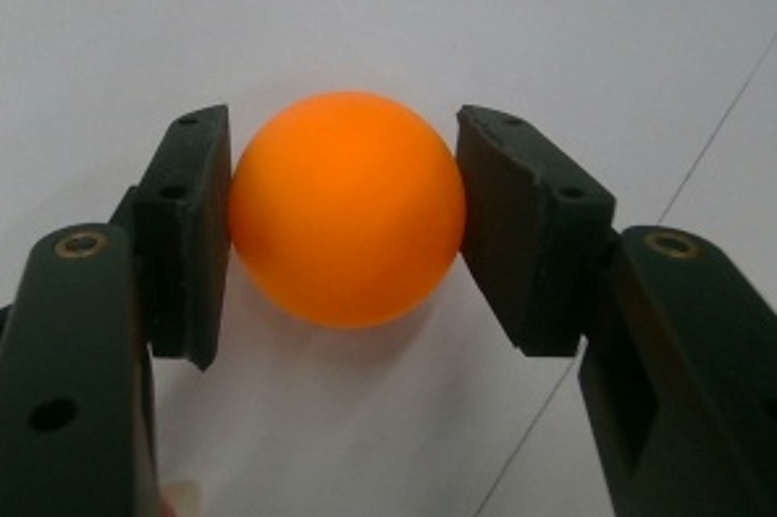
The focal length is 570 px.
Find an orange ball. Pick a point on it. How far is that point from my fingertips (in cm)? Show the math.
Where the fingertips would meet: at (331, 177), depth ≈ 10.8 cm
Orange ball: at (347, 195), depth ≈ 7.7 cm
Forward = object depth - fingertip depth = 7.7 - 10.8 = -3.1 cm
Right of the fingertips ≈ 0.1 cm
Down from the fingertips ≈ 0.4 cm
Straight-line distance = √(forward² + right² + down²) = √((-3.1)² + 0.1² + 0.4²) = 3.1 cm
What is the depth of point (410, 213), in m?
0.079
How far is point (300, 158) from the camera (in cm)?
8.0
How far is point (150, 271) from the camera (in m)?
0.078
